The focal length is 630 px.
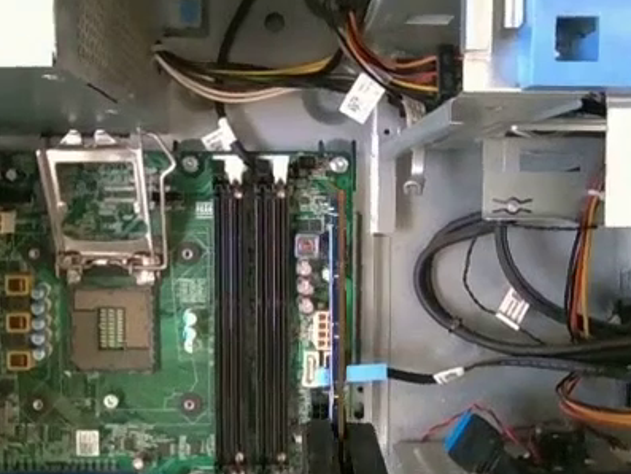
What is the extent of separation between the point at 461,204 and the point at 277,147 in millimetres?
99

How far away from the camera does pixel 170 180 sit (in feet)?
0.999

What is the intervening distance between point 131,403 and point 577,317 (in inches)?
8.51

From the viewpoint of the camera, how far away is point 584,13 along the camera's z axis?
15.5 centimetres

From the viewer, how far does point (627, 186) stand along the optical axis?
16.7 cm

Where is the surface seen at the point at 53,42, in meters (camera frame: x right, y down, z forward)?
(-0.068, -0.050, 0.161)

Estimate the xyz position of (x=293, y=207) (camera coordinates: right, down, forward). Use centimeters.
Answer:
(-1.1, -1.4, 30.8)

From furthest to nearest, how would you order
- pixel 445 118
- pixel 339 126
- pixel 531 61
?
pixel 339 126 → pixel 445 118 → pixel 531 61

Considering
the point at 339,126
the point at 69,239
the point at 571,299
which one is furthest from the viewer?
the point at 339,126

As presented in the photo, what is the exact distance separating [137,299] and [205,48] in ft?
0.423

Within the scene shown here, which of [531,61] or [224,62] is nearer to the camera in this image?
[531,61]

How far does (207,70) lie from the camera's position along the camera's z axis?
29.7 cm

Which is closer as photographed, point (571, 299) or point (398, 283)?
point (571, 299)

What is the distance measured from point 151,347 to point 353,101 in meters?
0.152

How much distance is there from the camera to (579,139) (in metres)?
0.272

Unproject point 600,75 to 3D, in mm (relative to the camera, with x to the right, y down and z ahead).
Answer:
(70, -40, 156)

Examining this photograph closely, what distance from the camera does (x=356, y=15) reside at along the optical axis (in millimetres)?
262

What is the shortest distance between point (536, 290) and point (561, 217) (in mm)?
41

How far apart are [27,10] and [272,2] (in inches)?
6.81

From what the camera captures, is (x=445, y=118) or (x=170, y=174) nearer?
(x=445, y=118)

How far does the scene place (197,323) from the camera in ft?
1.014

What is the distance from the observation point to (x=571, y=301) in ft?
0.908

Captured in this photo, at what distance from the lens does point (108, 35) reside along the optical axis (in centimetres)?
21.3
